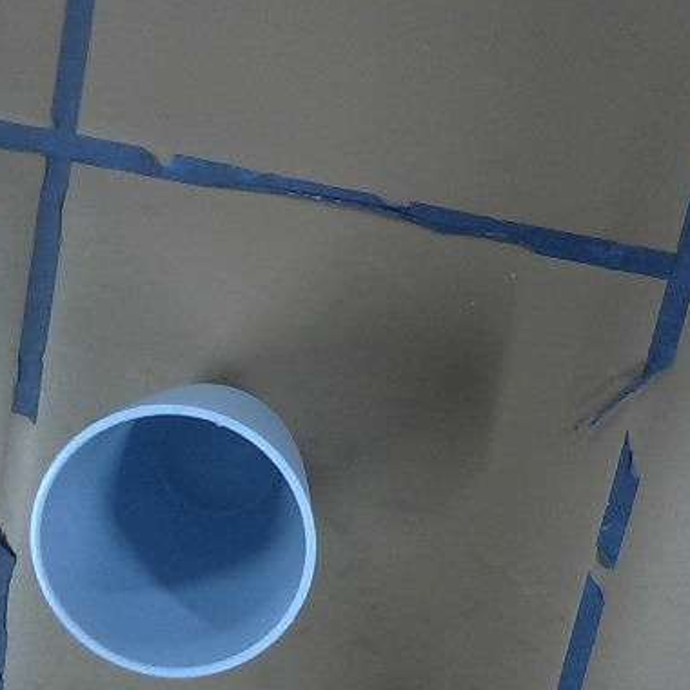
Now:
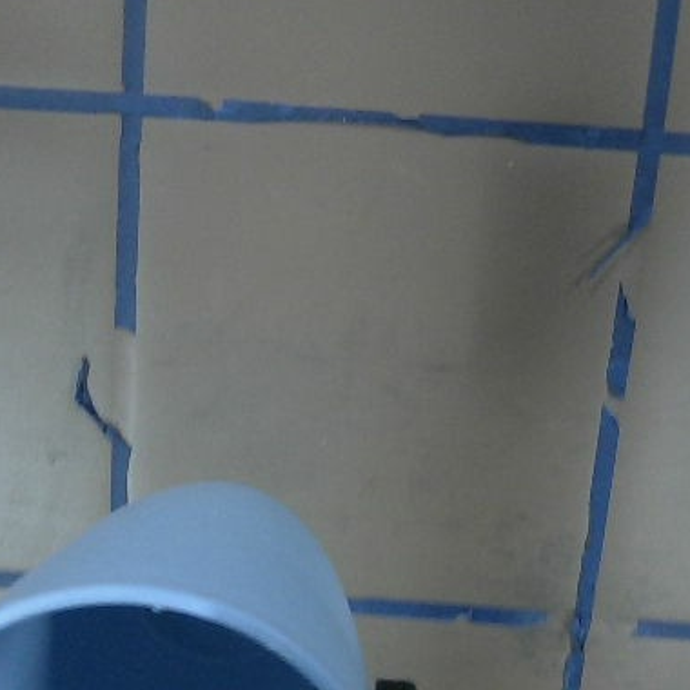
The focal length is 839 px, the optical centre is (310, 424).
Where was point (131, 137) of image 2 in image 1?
[56, 185]
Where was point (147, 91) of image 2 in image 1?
[81, 132]
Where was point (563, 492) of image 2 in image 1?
[531, 670]
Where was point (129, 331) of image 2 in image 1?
[29, 418]
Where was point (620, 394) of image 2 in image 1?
[610, 564]
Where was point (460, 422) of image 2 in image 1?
[417, 573]
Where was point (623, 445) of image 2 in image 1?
[608, 623]
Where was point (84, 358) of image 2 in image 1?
out of view
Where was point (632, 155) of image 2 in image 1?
[660, 283]
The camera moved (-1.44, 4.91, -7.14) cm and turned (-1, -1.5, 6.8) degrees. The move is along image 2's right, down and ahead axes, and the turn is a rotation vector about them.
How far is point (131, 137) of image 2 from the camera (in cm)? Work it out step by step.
Match in image 1: (56, 185)
Lens distortion: small
With the camera's turn undone = (56, 185) rotated by (1, 1.5, -6.8) degrees = (51, 202)
Parallax in x = 51 - 131 = -80 px
Pixels from centre = 51 - 310 = -259 px
Depth = (focal length * move right - pixels from centre * move ahead) / parallax = (839 * (-1.44) - (-259) * (-7.14)) / (-80) = (-1208.16 - 1849.26) / (-80) = -3057.42 / (-80) = 38.2 cm
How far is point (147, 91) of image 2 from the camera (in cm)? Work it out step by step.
Match in image 1: (81, 132)
Lens distortion: small
With the camera's turn undone = (81, 132) rotated by (1, 1.5, -6.8) degrees = (69, 146)
Parallax in x = 69 - 147 = -78 px
Pixels from centre = 69 - 310 = -241 px
Depth = (focal length * move right - pixels from centre * move ahead) / parallax = (839 * (-1.44) - (-241) * (-7.14)) / (-78) = (-1208.16 - 1720.74) / (-78) = -2928.9 / (-78) = 37.6 cm
